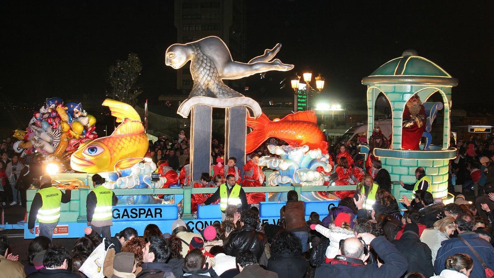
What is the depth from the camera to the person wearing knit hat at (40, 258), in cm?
427.0
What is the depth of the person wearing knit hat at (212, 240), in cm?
496.5
